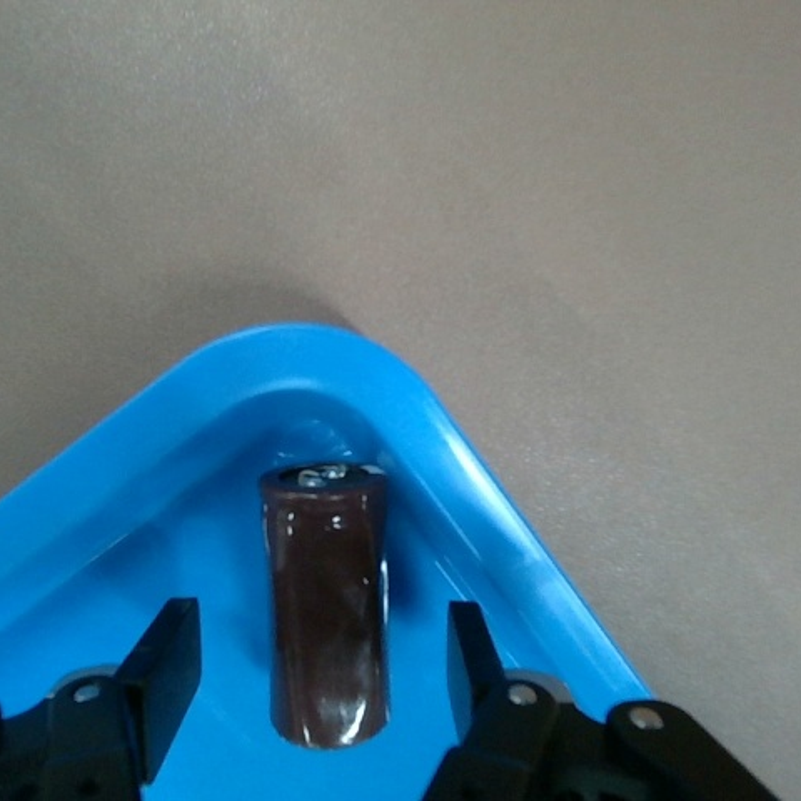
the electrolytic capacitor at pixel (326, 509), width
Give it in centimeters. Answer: 2.4
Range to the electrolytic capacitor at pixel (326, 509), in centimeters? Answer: 13.2
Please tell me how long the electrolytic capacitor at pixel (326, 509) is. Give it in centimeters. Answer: 6.2
